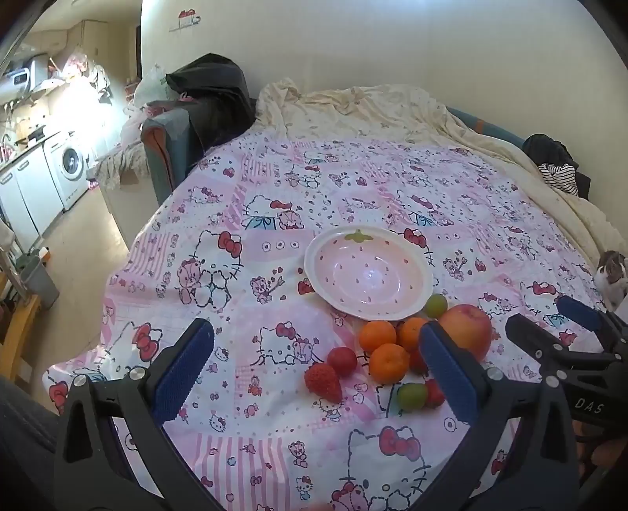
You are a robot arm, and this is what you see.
Input: Looking at this photo, is the spot at (409, 289) or the spot at (141, 304) farther from where the picture was taken? Answer in a sentence.
Output: The spot at (409, 289) is more distant.
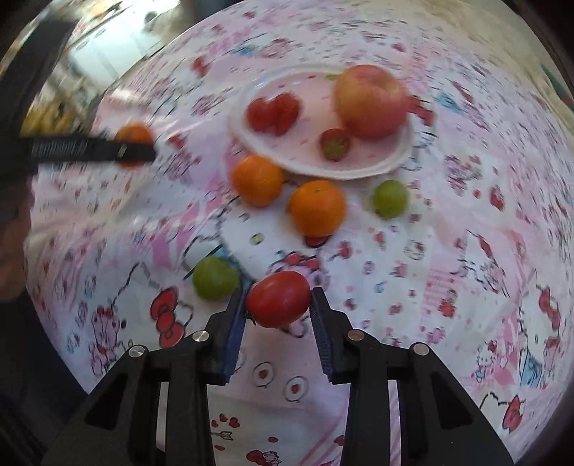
Input: Looking at this photo, is the spot at (135, 99) or the spot at (321, 245) farther from where the picture was taken? Answer in a sentence.
Output: The spot at (135, 99) is more distant.
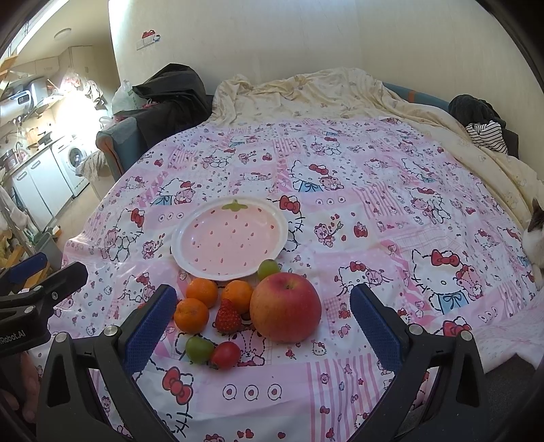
Input: Looking at this photo, is the spot at (359, 296) or the spot at (183, 81) farther from where the picture was taken? Answer in a sentence.
Output: The spot at (183, 81) is more distant.
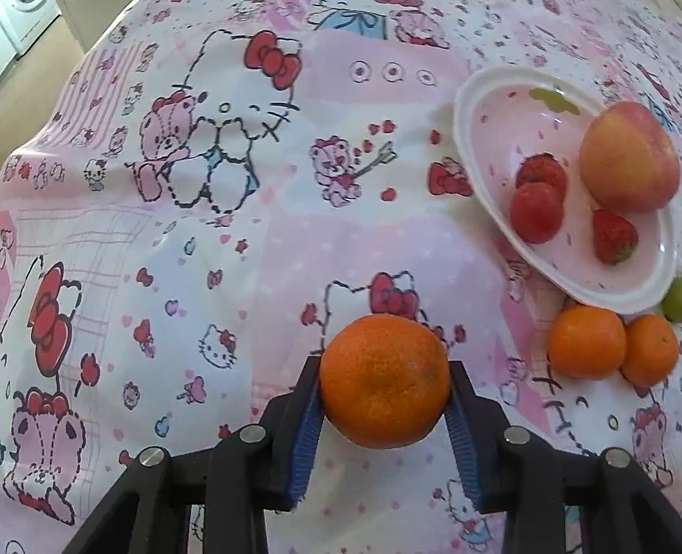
Input: Looking at this photo, is the spot at (381, 485) or the spot at (524, 441) farther from where the picture was taken? Answer in a sentence.
Output: The spot at (381, 485) is more distant.
